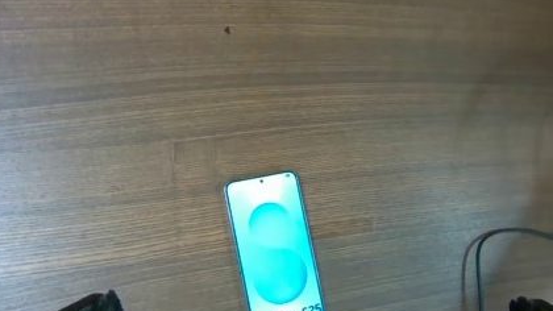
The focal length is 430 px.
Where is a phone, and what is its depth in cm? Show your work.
Pixel: (270, 226)
Edges: (239, 261), (311, 247)
Size in the image = sqrt((311 - 239)**2 + (261 - 247)**2) = 73 px
True size ~ 6.8 cm
Distance = focal length * true size / size in the image = 430 * 6.8 / 73 = 40.1 cm
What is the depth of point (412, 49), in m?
0.487
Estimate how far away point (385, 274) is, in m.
0.437
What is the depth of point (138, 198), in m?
0.371
